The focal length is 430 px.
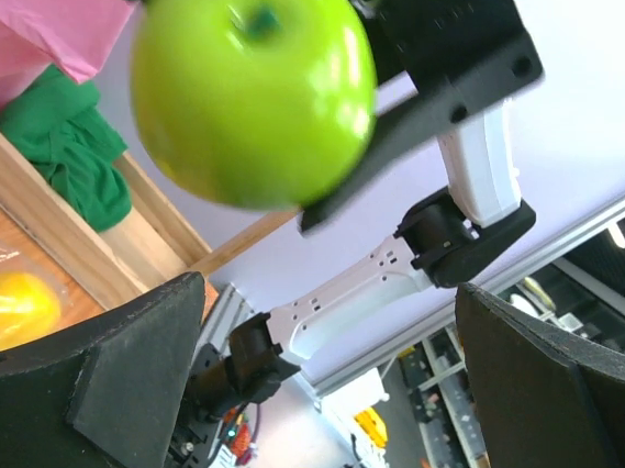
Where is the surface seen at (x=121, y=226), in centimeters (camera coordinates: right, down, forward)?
(-28.4, -1.1, 64.8)

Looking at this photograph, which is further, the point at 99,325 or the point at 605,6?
the point at 605,6

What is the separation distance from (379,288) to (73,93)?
1.555 feet

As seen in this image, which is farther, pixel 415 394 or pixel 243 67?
pixel 415 394

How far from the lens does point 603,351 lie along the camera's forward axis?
0.280 ft

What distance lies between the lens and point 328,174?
12.8cm

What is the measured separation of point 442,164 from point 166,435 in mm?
749

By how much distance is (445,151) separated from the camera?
0.381 m

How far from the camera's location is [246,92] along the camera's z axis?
0.107 meters

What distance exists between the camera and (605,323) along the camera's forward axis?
4210 mm

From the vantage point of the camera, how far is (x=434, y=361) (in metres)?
4.467

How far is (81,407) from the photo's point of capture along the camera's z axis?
7.9 centimetres

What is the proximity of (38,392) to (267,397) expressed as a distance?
479mm

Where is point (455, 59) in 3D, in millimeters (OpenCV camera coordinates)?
(63, -77, 186)

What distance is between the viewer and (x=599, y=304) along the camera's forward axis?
4.328m

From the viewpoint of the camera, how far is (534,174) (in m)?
0.760

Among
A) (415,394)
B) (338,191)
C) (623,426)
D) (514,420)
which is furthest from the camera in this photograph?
(415,394)

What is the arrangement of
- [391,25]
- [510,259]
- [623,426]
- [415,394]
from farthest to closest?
[415,394], [510,259], [391,25], [623,426]

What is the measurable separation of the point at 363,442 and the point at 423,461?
3.408 meters

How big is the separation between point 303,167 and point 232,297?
2.445ft

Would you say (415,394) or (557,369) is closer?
(557,369)

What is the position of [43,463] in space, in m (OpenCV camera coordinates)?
(-0.044, 0.038, 0.071)

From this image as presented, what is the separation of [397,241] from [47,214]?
389 mm
